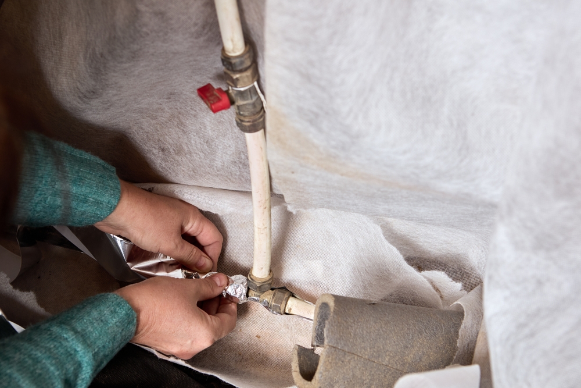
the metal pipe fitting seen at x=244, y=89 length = 8 centimetres
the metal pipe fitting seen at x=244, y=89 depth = 55 centimetres
